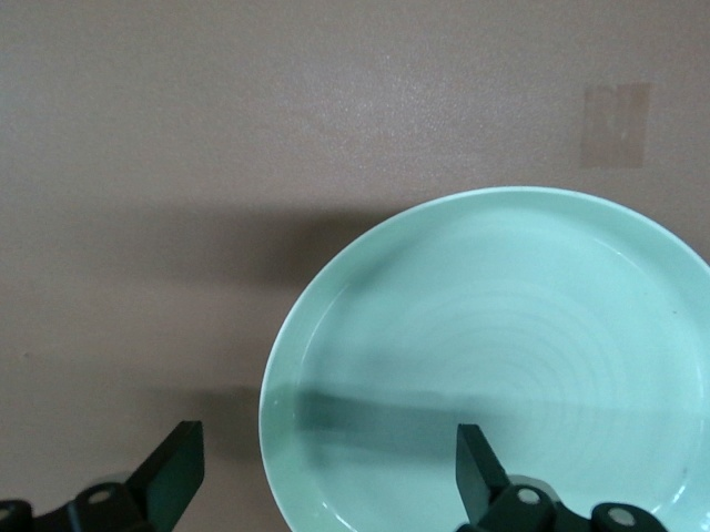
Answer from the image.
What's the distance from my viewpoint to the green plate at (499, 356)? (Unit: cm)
16.9
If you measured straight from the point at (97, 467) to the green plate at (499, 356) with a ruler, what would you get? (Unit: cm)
18.3
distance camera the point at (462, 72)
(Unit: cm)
15.3
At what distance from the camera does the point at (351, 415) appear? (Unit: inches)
7.0
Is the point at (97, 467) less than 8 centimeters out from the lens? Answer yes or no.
No
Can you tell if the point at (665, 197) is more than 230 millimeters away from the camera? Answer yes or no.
No
